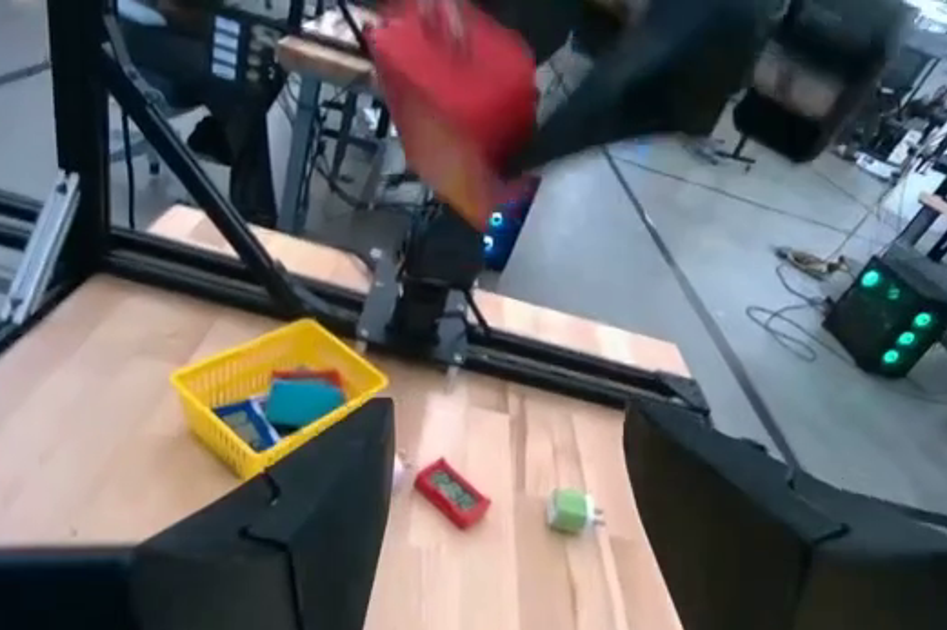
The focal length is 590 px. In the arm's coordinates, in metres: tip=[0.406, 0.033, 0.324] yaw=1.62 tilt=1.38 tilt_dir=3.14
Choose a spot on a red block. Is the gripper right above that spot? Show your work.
Red block: pixel (457, 73)
Spot straight below the gripper: below the picture
Gap right in the picture ≈ -0.026 m
Gap up in the picture ≈ 0.091 m
Picture right, in the arm's axes = (cos(yaw), sin(yaw)) = (cos(1.62), sin(1.62)) = (-0.049, 0.999)
Picture up, in the arm's axes = (-sin(yaw), cos(yaw)) = (-0.999, -0.049)
Move = gap right · picture right + gap up · picture up = -0.026 · (-0.049, 0.999) + 0.091 · (-0.999, -0.049) = (-0.090, -0.030) m
New position = tip + move = (0.406, 0.033) + (-0.090, -0.030) = (0.316, 0.003) m
Distance to move = √((-0.090)² + (-0.030)²) = 0.095 m
Lined up (within 0.02 m)? 0.095 ≥ 0.02, so no
